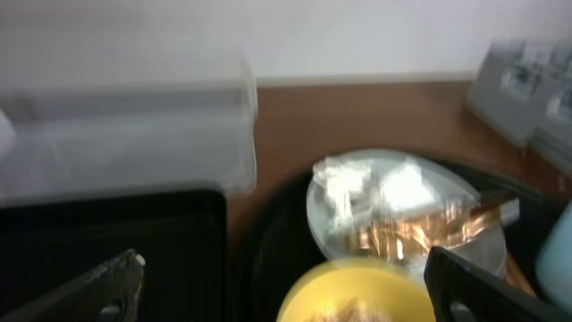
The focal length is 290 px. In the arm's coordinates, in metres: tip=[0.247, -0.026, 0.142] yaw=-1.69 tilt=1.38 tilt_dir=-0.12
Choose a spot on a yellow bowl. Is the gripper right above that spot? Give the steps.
Yellow bowl: at (358, 291)
Spot straight below the gripper: below the image
Error right in the image ≈ 0.056 m
Error up in the image ≈ 0.059 m
Image right, in the arm's axes = (cos(yaw), sin(yaw)) = (cos(-1.69), sin(-1.69)) = (-0.119, -0.993)
Image up, in the arm's axes = (-sin(yaw), cos(yaw)) = (0.993, -0.119)
Move = error right × image right + error up × image up = 0.056 × (-0.119, -0.993) + 0.059 × (0.993, -0.119) = (0.052, -0.063) m
Target = tip + move = (0.247, -0.026) + (0.052, -0.063) = (0.299, -0.089) m
Length of the move = √(0.052² + (-0.063)²) = 0.082 m
Lined up (within 0.02 m)? 0.082 ≥ 0.02, so no
